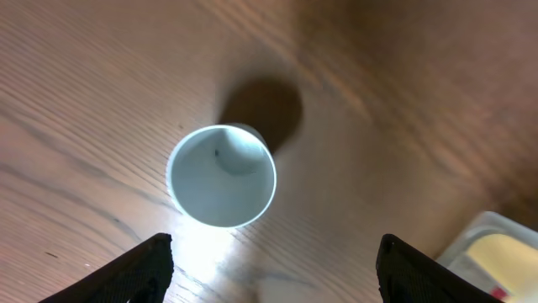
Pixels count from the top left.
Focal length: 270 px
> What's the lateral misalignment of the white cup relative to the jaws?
left by 5 centimeters
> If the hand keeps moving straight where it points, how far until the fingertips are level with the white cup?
about 16 centimeters
